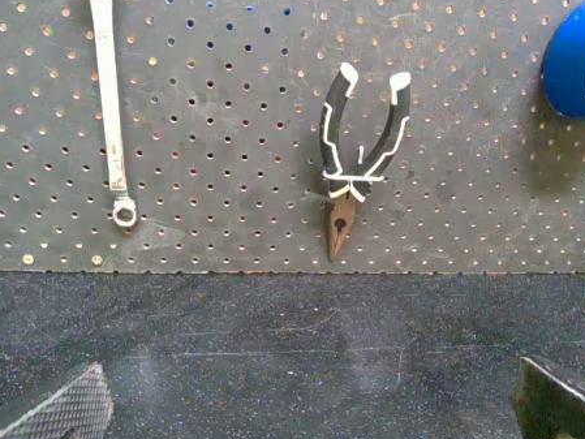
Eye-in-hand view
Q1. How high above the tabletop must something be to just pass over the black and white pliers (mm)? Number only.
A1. 175

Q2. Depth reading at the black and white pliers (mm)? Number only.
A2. 316

